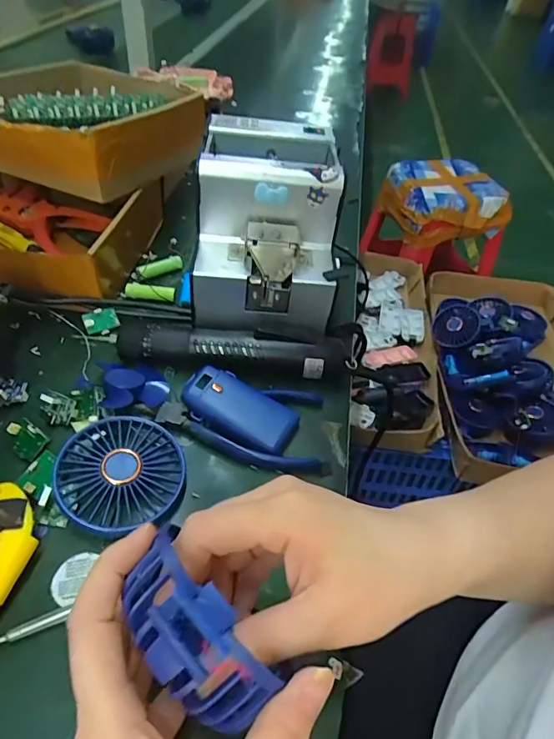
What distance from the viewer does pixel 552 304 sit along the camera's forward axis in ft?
3.388

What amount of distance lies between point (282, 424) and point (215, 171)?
0.702 ft

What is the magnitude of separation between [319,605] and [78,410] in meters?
0.252

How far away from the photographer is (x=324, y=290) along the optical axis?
398 millimetres

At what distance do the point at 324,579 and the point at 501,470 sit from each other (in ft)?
1.911

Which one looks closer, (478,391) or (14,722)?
(14,722)

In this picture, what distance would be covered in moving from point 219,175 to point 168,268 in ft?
0.484

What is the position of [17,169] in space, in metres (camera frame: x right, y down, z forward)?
(-0.263, -0.203, 0.473)

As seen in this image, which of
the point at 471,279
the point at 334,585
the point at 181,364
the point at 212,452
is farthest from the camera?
the point at 471,279

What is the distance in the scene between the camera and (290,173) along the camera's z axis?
1.263 ft

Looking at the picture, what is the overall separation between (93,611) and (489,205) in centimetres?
137.2

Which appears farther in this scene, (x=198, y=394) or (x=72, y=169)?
(x=72, y=169)

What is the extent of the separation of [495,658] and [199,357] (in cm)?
31.8

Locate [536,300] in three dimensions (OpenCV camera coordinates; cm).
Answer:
(57.6, -15.3, 103.7)

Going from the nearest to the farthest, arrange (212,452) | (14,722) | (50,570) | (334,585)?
(334,585) < (14,722) < (50,570) < (212,452)

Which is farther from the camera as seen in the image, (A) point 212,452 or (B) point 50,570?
(A) point 212,452

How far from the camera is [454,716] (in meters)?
0.320

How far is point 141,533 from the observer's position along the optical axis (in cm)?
20.7

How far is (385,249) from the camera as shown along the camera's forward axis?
5.127ft

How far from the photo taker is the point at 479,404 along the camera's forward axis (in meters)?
0.786

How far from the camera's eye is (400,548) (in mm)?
214

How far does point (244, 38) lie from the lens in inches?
40.86

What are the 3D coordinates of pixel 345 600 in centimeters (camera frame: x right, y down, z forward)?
(3.0, 10.1, 20.4)
